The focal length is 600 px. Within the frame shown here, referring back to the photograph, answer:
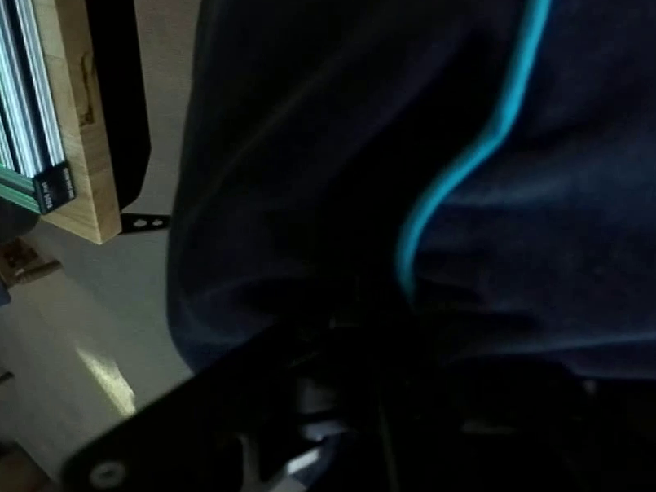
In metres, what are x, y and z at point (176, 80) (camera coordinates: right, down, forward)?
(-0.366, -0.400, 1.411)

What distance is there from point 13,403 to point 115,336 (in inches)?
56.07

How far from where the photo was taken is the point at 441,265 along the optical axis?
4.92 inches

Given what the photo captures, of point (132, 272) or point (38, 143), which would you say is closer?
point (38, 143)

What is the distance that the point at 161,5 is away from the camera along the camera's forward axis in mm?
1319

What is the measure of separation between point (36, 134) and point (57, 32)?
8.9 centimetres

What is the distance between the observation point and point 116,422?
258.2 centimetres

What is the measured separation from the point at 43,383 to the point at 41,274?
0.993 metres

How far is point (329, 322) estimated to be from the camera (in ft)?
0.424

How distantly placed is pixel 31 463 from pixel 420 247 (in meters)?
4.052

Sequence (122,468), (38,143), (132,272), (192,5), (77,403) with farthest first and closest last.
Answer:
(77,403)
(132,272)
(192,5)
(38,143)
(122,468)

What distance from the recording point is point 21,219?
0.570 m

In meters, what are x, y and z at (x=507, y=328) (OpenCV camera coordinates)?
(0.035, 0.016, 0.120)

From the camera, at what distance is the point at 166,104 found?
1.466 metres

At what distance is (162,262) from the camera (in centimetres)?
181.0

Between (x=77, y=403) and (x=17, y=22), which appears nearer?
(x=17, y=22)

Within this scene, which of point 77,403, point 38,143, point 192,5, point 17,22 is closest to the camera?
point 17,22

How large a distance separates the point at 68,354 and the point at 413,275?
263.6 cm

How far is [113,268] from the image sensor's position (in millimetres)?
1962

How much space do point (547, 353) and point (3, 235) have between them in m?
0.589

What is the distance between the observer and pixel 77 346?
2.392 metres

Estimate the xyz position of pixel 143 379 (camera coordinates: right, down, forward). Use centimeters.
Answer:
(-70.5, 51.2, 225.7)

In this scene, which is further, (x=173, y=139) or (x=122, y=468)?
(x=173, y=139)
